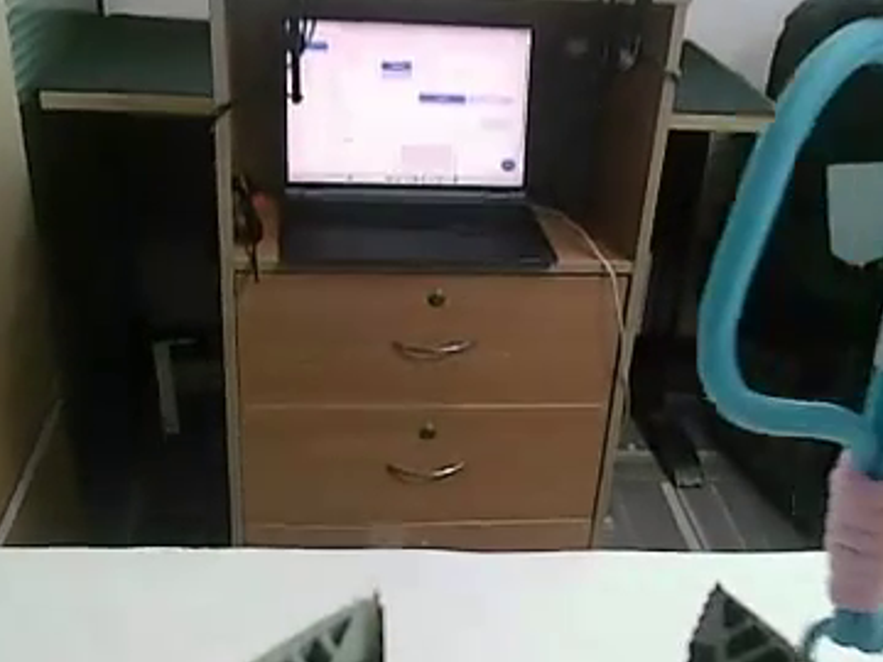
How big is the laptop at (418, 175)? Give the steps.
Real size ≈ 39.6 cm
Edge pixels: (416, 268), (422, 26)
Apparent size = √((422 - 416)² + (268 - 26)²) = 242 px
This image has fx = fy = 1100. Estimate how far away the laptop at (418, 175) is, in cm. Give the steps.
Distance = focal length · real size / apparent size = 1100 · 39.6 / 242 = 180.0 cm
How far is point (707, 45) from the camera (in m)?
2.543
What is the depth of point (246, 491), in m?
1.904
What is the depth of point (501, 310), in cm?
176.1
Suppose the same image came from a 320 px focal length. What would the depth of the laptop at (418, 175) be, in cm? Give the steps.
Distance = focal length · real size / apparent size = 320 · 39.6 / 242 = 52.4 cm
